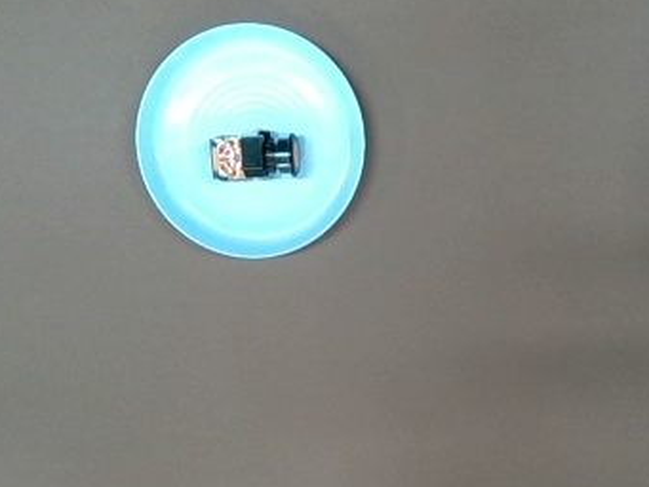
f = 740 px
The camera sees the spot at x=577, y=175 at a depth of 59 centimeters.
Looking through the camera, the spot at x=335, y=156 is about 61 centimeters away.
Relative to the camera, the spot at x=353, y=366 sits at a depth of 64 centimeters.
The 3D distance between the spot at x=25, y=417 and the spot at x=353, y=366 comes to 30 centimeters.
